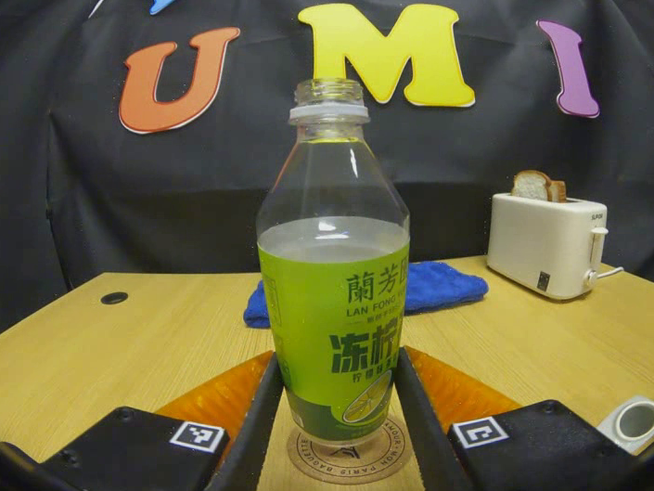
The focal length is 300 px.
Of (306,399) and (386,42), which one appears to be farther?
(386,42)

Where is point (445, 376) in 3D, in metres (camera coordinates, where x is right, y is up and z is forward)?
(0.048, -0.062, 0.105)

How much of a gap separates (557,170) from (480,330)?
1.747 feet

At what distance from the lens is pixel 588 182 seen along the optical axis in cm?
49.8

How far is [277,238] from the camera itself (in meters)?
0.096

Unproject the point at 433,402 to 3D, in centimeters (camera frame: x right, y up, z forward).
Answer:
(3.8, -6.5, 8.8)

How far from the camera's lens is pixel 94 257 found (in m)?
0.559

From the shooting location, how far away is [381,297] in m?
0.097

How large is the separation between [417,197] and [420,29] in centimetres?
41.8

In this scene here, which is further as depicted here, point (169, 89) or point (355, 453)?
point (169, 89)

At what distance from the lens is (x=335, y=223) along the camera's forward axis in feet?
0.300

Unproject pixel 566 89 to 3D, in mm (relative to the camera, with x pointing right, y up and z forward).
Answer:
(593, 432, 449)

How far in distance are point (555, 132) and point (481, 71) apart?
24.6cm

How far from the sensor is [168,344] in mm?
291

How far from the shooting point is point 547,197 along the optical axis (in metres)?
0.363

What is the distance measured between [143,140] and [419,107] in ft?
1.837

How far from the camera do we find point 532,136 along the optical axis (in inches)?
19.56

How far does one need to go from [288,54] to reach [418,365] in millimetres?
606

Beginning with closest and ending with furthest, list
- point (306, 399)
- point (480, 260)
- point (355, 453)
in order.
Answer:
point (306, 399) < point (355, 453) < point (480, 260)

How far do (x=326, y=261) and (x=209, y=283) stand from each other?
456mm

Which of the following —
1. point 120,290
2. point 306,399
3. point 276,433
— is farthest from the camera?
point 120,290

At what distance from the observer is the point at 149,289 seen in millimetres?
455
